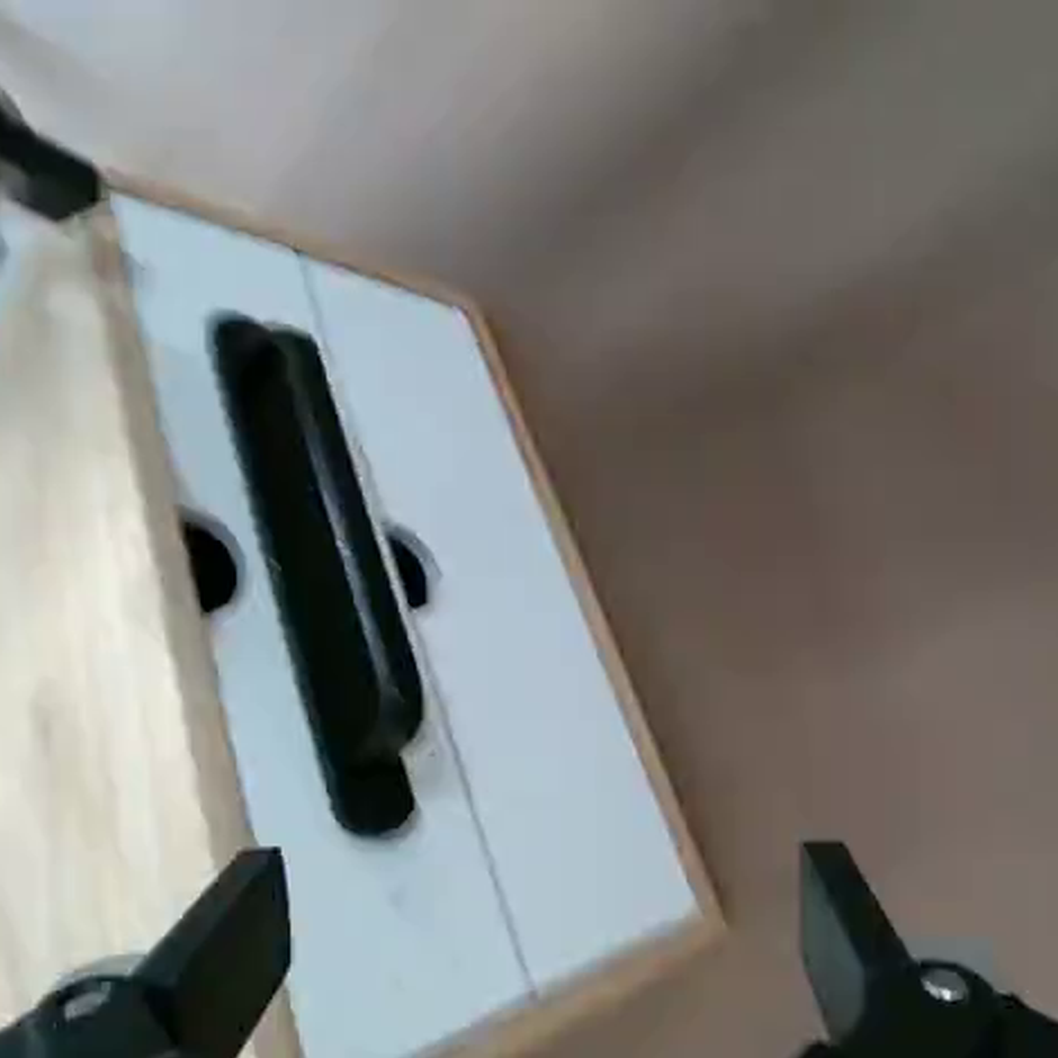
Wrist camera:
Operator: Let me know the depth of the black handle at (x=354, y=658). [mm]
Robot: 275 mm.
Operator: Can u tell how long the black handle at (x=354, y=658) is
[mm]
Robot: 185 mm.
